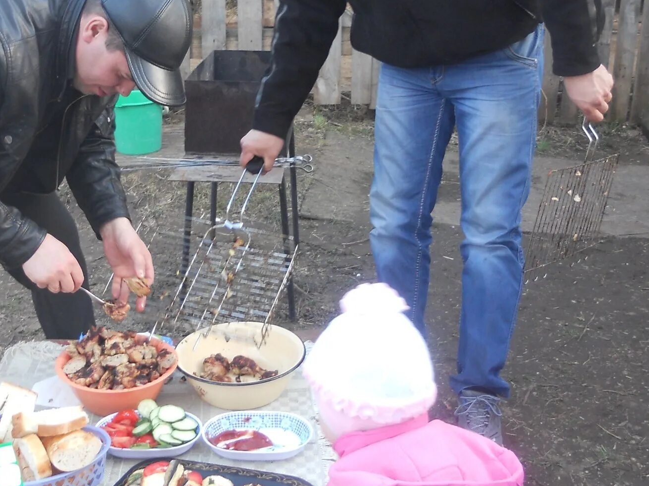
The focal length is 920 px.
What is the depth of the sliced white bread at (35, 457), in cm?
211.9
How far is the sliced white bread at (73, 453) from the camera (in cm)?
217.6
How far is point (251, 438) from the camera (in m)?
2.361
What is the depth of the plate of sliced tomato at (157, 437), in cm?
230.7
